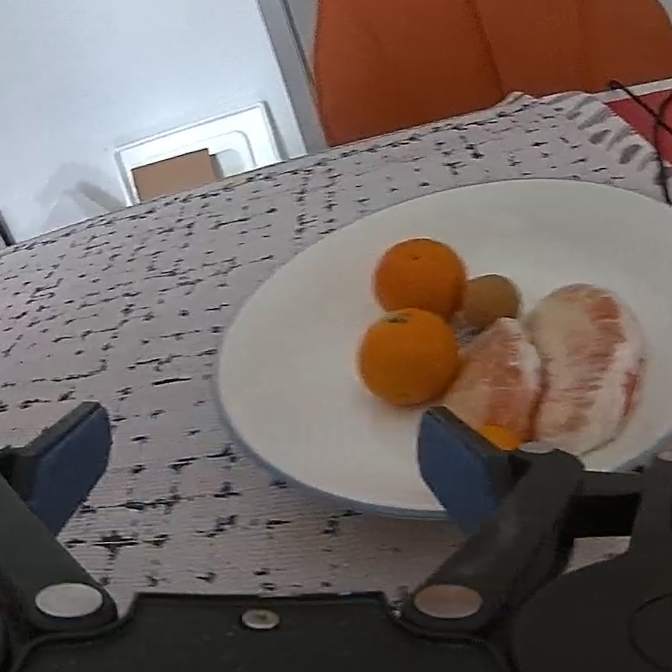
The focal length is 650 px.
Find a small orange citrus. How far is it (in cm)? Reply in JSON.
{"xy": [407, 359], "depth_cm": 23.4}
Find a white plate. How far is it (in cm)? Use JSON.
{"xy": [292, 398], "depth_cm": 25.5}
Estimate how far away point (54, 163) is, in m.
1.912
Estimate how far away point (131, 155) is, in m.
1.854
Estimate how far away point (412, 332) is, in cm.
23.7
